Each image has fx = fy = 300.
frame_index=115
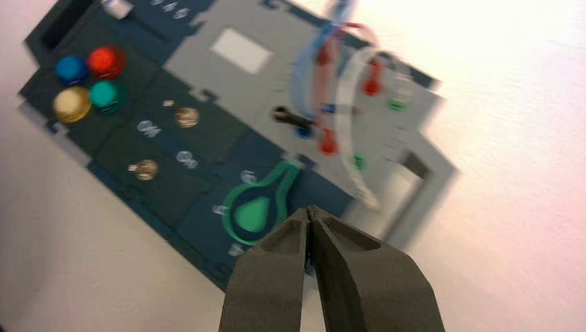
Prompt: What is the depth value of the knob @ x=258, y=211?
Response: 0.200 m

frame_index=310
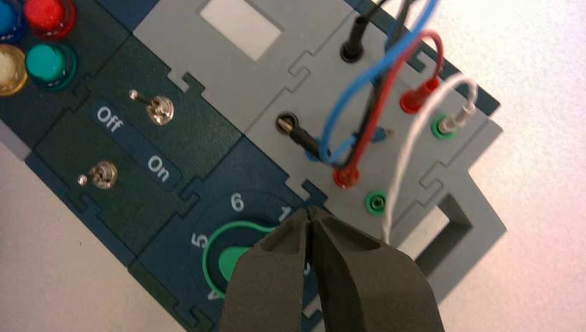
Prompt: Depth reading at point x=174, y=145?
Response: 0.178 m

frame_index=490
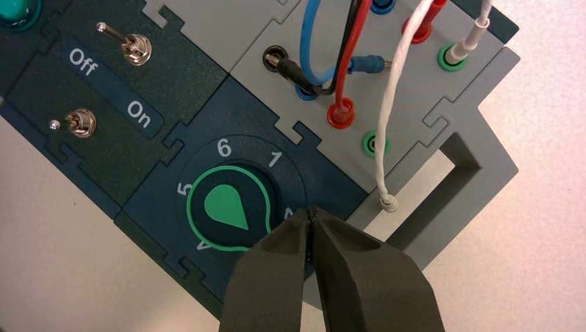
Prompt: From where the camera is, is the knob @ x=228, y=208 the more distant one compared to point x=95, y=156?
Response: No

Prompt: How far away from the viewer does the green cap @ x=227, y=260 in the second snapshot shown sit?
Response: 0.153 m

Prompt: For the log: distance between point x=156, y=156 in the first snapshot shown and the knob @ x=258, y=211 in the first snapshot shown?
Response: 0.103 m

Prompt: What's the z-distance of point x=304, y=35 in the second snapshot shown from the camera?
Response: 0.174 m

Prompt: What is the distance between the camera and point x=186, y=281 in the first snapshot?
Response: 0.301 m

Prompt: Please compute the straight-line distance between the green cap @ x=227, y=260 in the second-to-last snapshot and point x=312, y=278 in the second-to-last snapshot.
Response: 0.049 m

